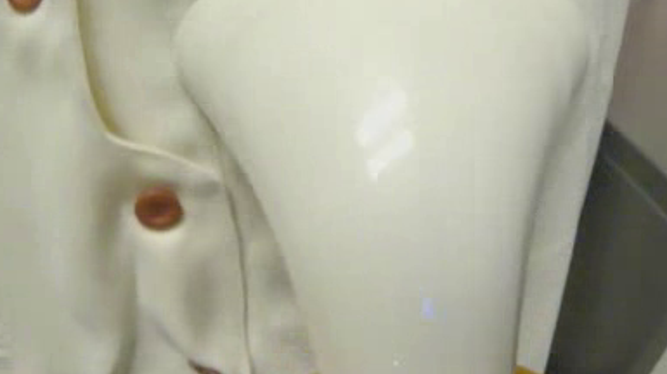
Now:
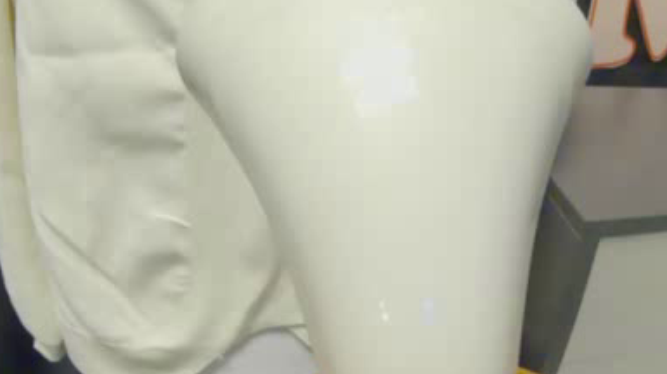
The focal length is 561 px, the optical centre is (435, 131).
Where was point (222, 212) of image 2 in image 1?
[12, 237]
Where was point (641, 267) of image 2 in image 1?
out of view
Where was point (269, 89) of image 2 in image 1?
moved
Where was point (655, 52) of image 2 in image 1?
out of view
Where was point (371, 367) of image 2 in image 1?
moved
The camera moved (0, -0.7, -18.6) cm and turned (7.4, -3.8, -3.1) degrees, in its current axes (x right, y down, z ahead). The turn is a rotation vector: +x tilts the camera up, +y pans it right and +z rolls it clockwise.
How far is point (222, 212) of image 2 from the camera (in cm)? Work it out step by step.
In image 1: (12, 237)
Lens distortion: too large to triangulate
Estimated depth ≈ 33.1 cm
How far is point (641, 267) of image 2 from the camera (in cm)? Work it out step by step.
In image 1: out of view, so can't triangulate
Estimated depth ≈ 36.7 cm
